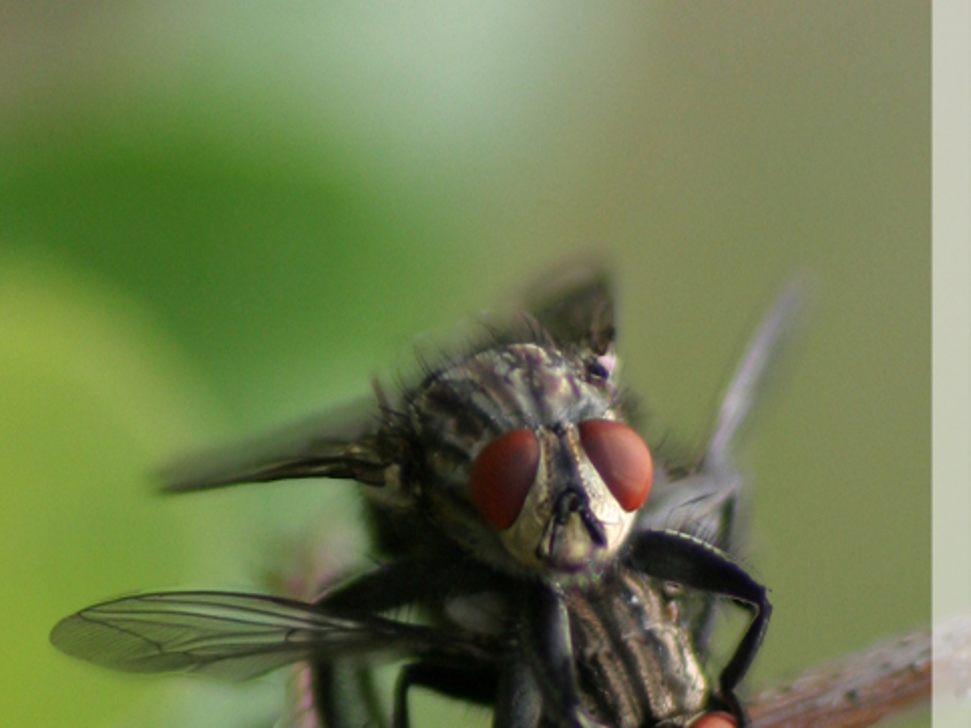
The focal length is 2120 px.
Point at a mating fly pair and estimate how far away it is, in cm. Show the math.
Position in the image: (505, 572)
Edge pixels: (65, 620), (764, 590)
Size in the image = √((764 - 65)² + (620 - 590)²) = 700 px
Actual size ≈ 1.4 cm
Distance from the camera = focal length × actual size / size in the image = 2120 × 1.4 / 700 = 4.2 cm
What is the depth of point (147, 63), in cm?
4.8
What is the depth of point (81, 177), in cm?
4.5
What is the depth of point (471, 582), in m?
0.042
